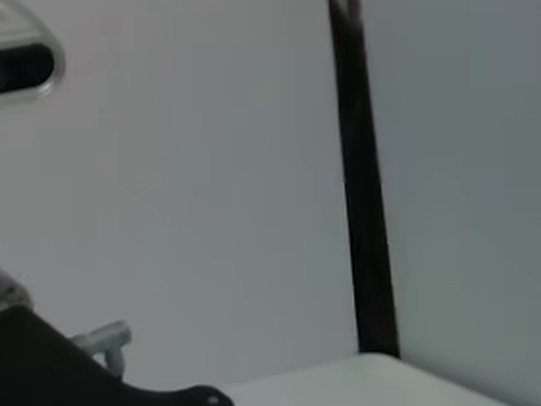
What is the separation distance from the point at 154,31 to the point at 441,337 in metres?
0.328

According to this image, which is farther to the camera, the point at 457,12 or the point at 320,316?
the point at 320,316

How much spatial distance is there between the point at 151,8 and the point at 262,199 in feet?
0.568

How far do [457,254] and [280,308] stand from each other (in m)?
0.169

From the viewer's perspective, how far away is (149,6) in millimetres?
894

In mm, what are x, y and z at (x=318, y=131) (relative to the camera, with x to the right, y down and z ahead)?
(40, -59, 962)

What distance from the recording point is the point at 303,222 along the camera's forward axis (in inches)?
38.11

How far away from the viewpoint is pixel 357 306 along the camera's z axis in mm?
1013

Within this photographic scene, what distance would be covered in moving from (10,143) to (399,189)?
0.307 meters

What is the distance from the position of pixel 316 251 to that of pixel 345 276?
1.42 inches

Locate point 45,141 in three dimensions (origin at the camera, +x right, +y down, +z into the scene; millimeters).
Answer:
(-164, -44, 874)

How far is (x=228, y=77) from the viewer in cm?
92.6

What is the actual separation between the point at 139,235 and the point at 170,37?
15.3 centimetres

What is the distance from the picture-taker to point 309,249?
97.3 cm

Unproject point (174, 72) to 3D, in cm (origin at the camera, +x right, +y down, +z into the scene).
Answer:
(-7.3, -10.0, 90.8)

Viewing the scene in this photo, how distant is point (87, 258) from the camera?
899mm

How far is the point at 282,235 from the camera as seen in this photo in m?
0.962

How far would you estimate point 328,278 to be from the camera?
984mm

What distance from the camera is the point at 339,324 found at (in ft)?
3.261
